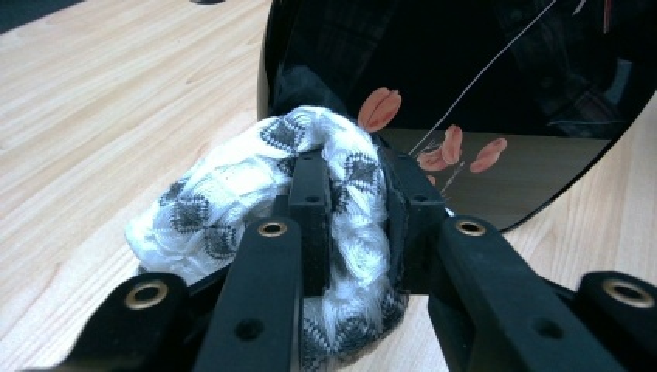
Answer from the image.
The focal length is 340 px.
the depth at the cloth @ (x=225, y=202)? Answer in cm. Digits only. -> 9.0
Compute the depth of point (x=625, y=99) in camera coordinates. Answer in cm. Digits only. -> 15.5
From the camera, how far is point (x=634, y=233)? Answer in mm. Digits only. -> 223
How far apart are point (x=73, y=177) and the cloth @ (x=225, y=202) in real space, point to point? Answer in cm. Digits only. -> 19.2
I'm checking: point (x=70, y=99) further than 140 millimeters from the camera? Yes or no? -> yes
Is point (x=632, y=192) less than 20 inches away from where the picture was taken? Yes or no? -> yes
